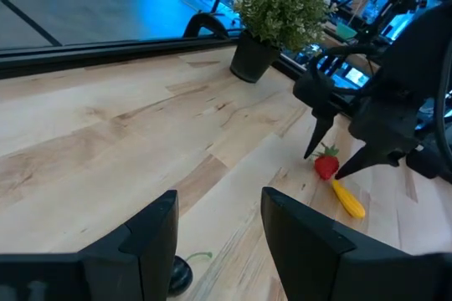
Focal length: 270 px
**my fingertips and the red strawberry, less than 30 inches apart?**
yes

